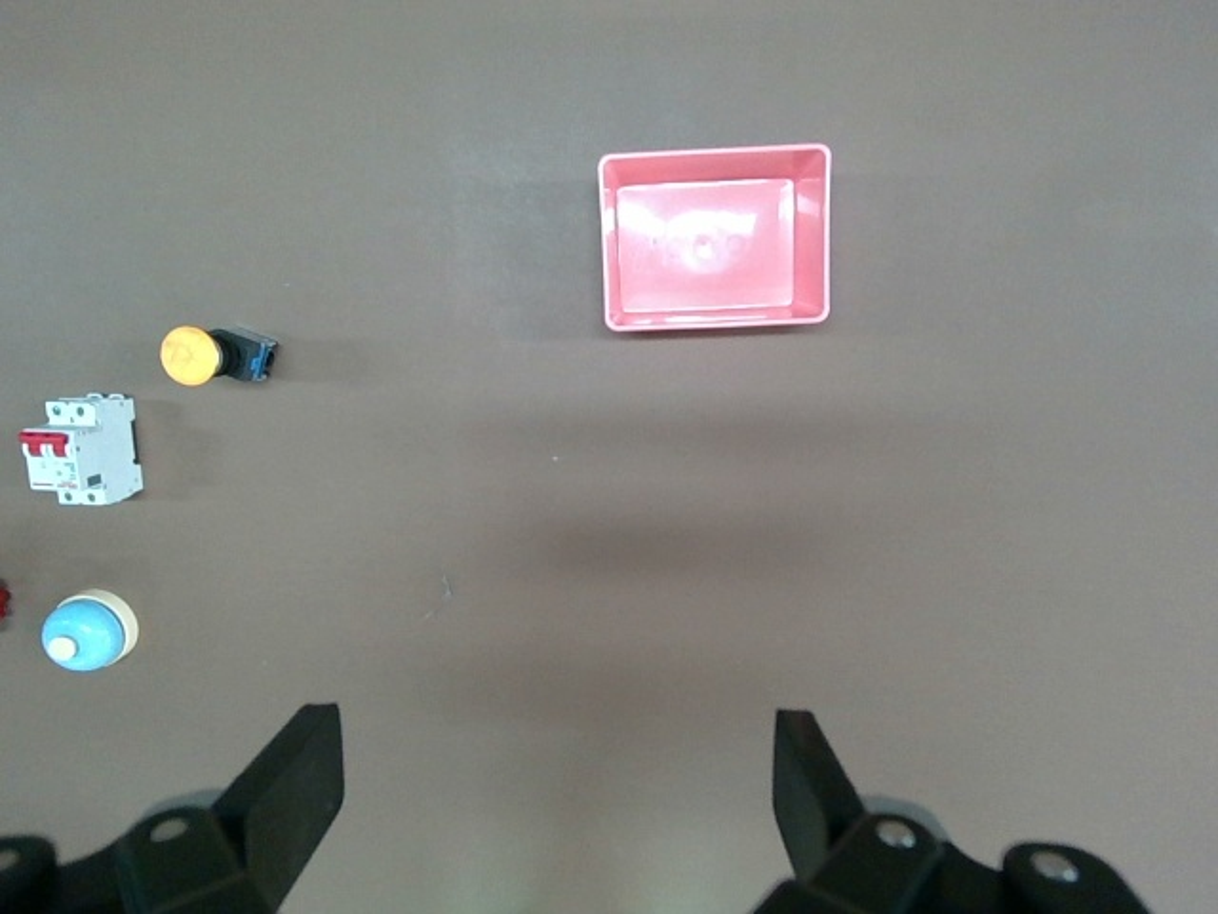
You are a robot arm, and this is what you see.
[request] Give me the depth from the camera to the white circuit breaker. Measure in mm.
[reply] 517 mm
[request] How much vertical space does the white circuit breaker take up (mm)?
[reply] 68 mm
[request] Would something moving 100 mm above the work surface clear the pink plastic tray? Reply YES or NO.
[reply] YES
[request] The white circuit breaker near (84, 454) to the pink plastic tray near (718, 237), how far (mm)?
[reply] 476 mm
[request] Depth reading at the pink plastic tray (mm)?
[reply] 524 mm
